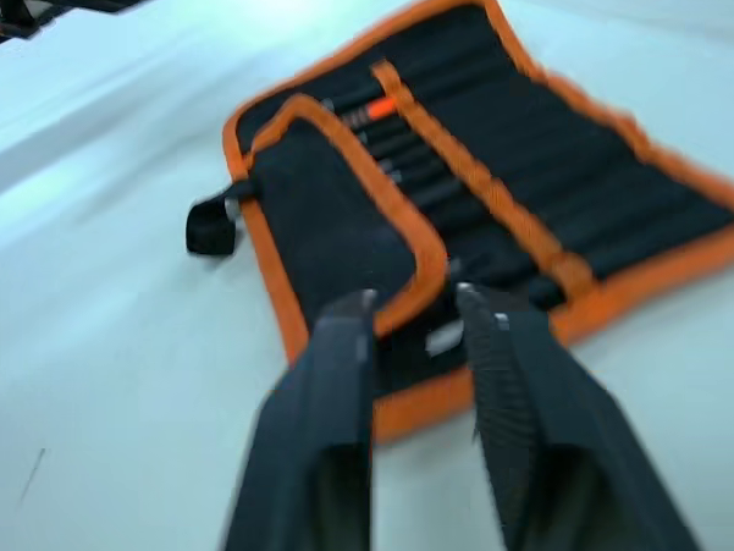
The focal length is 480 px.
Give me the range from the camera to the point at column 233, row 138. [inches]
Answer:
Maybe 10.5 in.
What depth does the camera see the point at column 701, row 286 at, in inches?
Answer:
Maybe 5.8 in.
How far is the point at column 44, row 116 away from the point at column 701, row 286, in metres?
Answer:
Around 0.434 m.
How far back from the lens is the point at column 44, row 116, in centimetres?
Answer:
Its depth is about 36.6 cm.
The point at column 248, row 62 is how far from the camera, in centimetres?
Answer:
Somewhere near 34.2 cm.
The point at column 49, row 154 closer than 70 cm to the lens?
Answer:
yes
